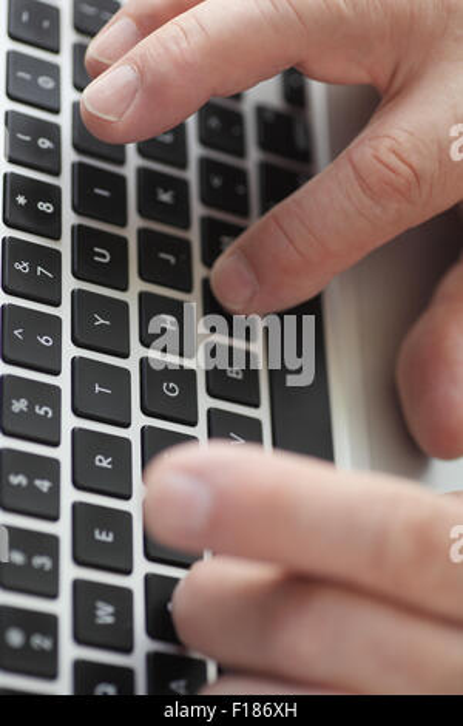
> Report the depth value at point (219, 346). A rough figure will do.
Roughly 37 cm.
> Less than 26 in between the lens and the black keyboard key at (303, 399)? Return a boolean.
True
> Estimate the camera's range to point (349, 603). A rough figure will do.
Roughly 29 cm.
